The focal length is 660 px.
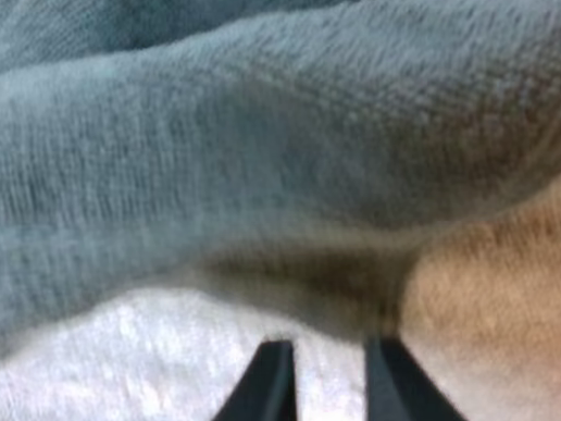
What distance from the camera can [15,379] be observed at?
0.22 metres

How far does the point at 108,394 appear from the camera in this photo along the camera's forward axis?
21.4 centimetres

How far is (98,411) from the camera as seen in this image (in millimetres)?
214

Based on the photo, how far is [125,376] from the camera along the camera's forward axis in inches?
8.38

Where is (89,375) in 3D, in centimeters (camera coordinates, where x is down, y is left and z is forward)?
(5.3, 6.1, 21.4)

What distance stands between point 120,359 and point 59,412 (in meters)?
0.03

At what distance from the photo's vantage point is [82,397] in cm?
21.5

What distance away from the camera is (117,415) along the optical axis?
8.40 inches

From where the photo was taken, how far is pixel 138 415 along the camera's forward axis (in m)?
0.21

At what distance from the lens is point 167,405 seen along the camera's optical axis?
0.692 feet

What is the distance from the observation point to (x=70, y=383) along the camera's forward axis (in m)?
0.21

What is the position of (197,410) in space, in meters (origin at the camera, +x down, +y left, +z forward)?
(0.063, 0.026, 0.208)

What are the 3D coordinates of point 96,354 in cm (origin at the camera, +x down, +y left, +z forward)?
(4.6, 5.9, 21.3)
